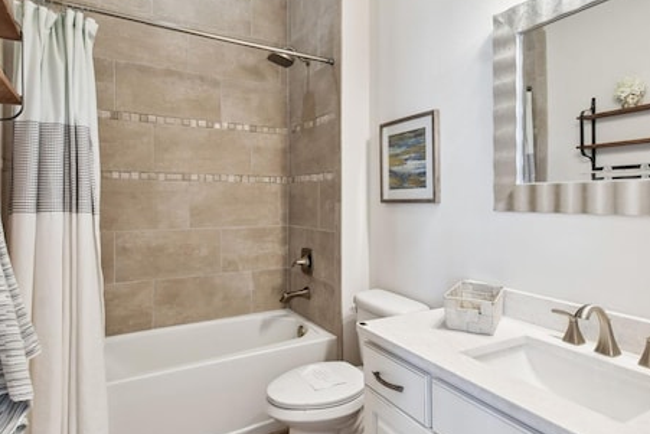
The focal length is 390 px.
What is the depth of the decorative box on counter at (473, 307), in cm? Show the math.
Opposite edges: (443, 307), (503, 307)
Real size ~ 19.0 cm
Apparent size = 503 - 443 = 60 px
Depth = focal length * real size / apparent size = 390 * 19.0 / 60 = 123.5 cm
